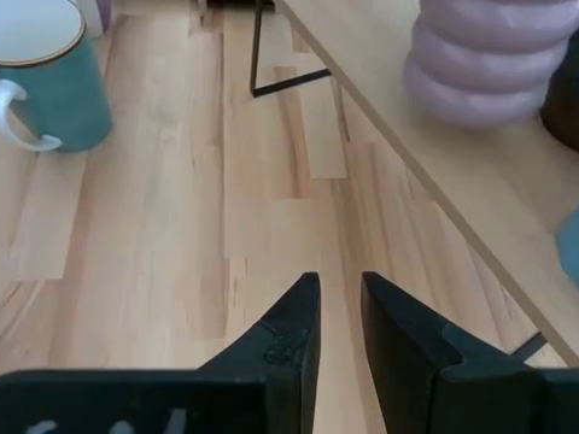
Along the approach direction, how far is the green mug at (24, 44) past the fingertips?
A: 352 mm
B: 517 mm
C: 240 mm
C
Lateral shift needed to align the end effector with the green mug at (24, 44)?
A: left by 235 mm
B: right by 235 mm
A
Gripper-frame vertical error to the green mug at (24, 44)?
A: up by 78 mm
B: down by 78 mm
A
